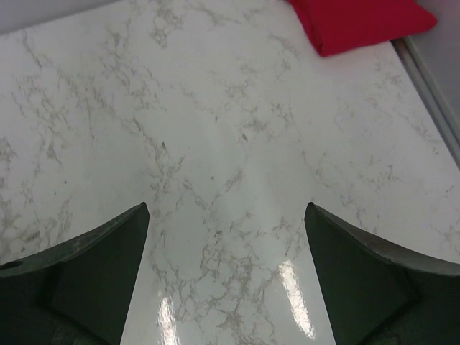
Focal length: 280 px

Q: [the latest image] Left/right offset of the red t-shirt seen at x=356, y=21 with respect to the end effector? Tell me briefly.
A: Should be 8.1 in right.
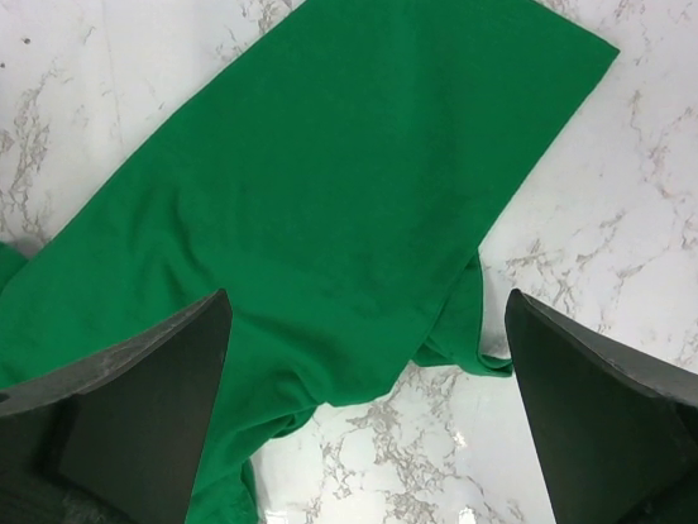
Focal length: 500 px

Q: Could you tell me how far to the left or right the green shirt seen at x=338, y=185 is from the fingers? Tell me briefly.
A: 0.7 in left or so.
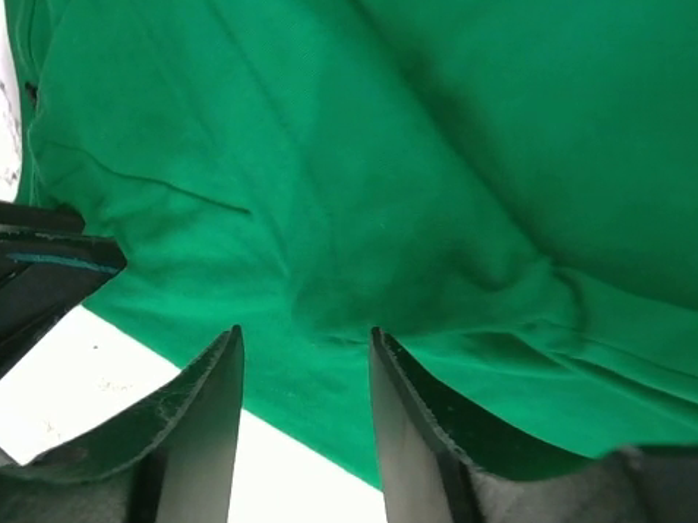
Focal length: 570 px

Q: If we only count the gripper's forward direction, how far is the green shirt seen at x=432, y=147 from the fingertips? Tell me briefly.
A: Estimated 1.4 in.
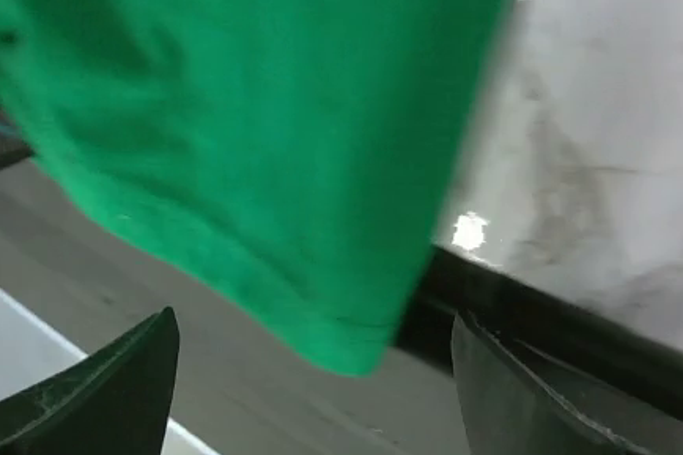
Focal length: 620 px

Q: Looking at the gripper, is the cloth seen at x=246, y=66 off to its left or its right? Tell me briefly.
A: Left, I think.
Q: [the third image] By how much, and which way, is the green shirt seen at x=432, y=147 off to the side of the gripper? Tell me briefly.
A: 1.3 in right, roughly.
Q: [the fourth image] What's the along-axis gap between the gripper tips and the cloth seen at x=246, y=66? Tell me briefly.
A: Estimated 1.3 in.
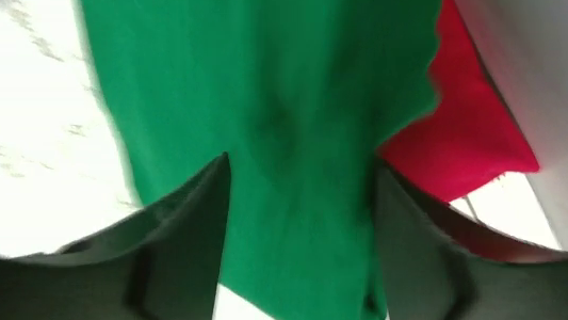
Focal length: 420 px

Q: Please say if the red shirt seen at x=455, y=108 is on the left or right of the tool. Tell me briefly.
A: From what I can see, right.
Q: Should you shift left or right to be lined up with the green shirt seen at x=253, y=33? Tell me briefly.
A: Left.
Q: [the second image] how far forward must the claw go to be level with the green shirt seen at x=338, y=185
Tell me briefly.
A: Estimated 5.5 in.
